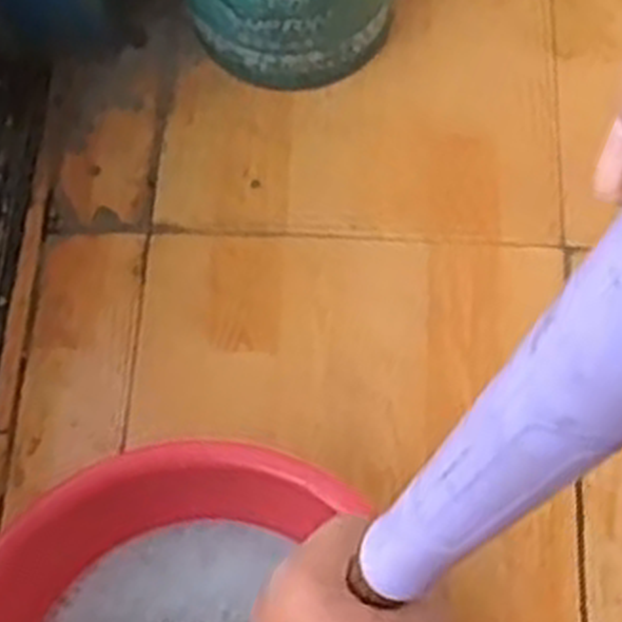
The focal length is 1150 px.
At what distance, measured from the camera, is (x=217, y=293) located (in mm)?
1308

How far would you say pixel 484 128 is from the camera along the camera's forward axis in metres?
1.430

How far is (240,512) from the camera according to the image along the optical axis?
1.141 meters

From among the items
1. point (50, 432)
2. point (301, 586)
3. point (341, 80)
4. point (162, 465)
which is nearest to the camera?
point (301, 586)

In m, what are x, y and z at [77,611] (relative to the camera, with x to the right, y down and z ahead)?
(-0.227, 0.292, 1.156)

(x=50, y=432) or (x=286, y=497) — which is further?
(x=50, y=432)

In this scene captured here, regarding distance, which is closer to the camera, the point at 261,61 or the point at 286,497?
the point at 286,497

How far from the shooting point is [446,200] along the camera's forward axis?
4.523 ft

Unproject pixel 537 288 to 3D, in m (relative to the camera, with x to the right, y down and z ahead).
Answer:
(0.263, -0.027, 1.323)

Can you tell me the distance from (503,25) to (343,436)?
23.22 inches

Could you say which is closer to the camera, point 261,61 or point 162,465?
point 162,465

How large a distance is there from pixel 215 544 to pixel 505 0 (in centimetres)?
80.3

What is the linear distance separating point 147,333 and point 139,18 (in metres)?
0.455

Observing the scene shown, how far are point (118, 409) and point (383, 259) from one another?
341mm

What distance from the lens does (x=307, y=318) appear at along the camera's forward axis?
4.290 feet

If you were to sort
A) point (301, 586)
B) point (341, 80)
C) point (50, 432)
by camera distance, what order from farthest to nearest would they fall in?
point (341, 80) > point (50, 432) > point (301, 586)

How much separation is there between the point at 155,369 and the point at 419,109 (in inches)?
18.36

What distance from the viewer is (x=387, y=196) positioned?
1.375m

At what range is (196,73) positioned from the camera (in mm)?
1428

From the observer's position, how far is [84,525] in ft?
3.714

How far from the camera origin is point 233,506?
3.733 feet

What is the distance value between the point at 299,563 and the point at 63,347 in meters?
0.896

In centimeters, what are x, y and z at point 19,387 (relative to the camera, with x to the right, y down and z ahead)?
(-31.9, 8.2, 129.1)
